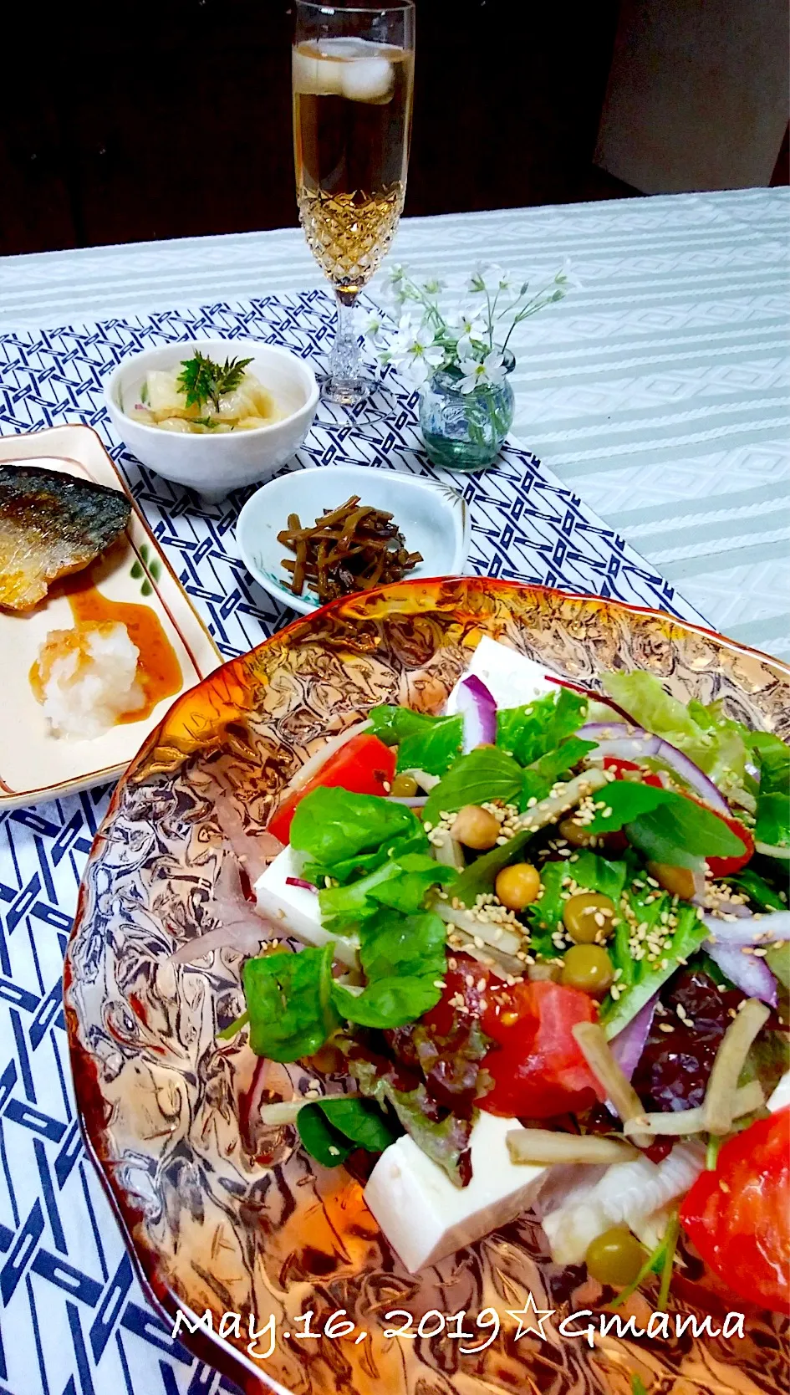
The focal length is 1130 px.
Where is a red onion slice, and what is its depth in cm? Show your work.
Location: (652, 747)
Edges: (588, 723), (729, 806)
Apparent size = √((729 - 588)² + (806 - 723)²) = 164 px
True size ≈ 5.1 cm
Depth = focal length × true size / apparent size = 1130 × 5.1 / 164 = 35.1 cm
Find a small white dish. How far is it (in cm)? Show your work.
Location: (330, 490)
Edges: (236, 529), (467, 512)
Apparent size = √((467 - 236)² + (529 - 512)²) = 232 px
True size ≈ 10.5 cm
Depth = focal length × true size / apparent size = 1130 × 10.5 / 232 = 51.1 cm
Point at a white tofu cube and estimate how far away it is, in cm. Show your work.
Location: (445, 1204)
Edges: (378, 1221), (545, 1167)
Apparent size = √((545 - 378)² + (1221 - 1167)²) = 176 px
True size ≈ 4.5 cm
Depth = focal length × true size / apparent size = 1130 × 4.5 / 176 = 28.9 cm
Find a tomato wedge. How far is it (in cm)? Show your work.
Location: (538, 1050)
Edges: (537, 983), (538, 1117)
Apparent size = √((538 - 537)² + (1117 - 983)²) = 134 px
True size ≈ 3.7 cm
Depth = focal length × true size / apparent size = 1130 × 3.7 / 134 = 31.2 cm
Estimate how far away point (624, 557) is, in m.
0.531
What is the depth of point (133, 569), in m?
0.493
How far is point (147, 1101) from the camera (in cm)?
30.1
